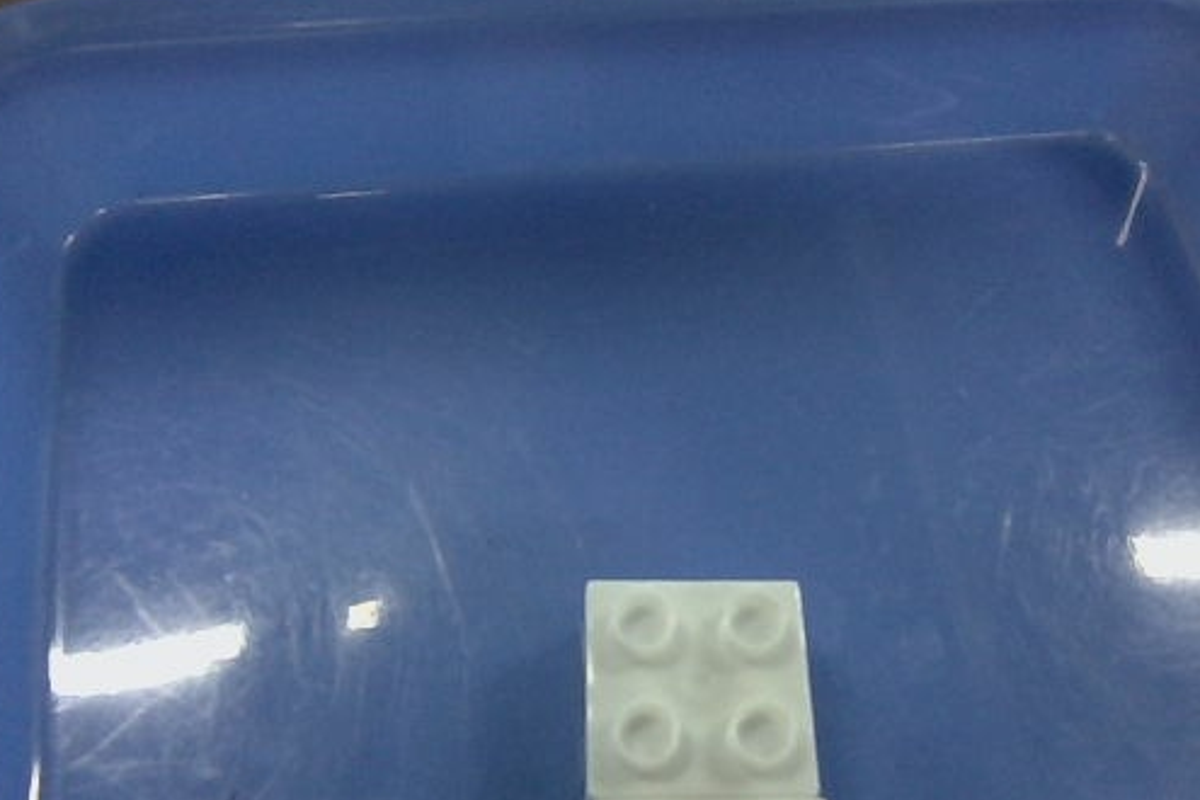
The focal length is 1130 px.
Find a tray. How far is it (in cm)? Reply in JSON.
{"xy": [309, 326], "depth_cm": 20.6}
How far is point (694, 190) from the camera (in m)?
0.227
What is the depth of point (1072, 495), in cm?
20.2
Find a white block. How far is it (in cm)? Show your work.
Location: (696, 665)
Edges: (587, 690), (808, 690)
Span in pixels = 808 − 587 = 221 px
Real span ≈ 3.1 cm
Distance = focal length × real span / span in pixels = 1130 × 3.1 / 221 = 15.9 cm
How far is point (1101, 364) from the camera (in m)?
0.215
